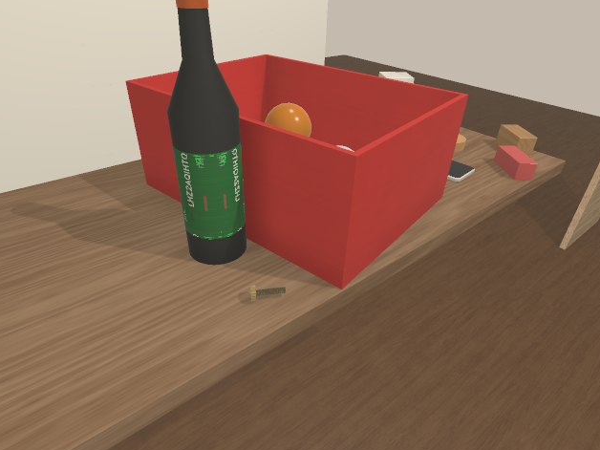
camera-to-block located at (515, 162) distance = 28.7 in
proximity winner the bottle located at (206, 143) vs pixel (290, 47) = The bottle located at (206, 143)
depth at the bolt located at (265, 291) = 17.7 in
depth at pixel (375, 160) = 16.4 in
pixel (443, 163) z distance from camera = 23.9 in
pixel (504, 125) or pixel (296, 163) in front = Pixel (296, 163)
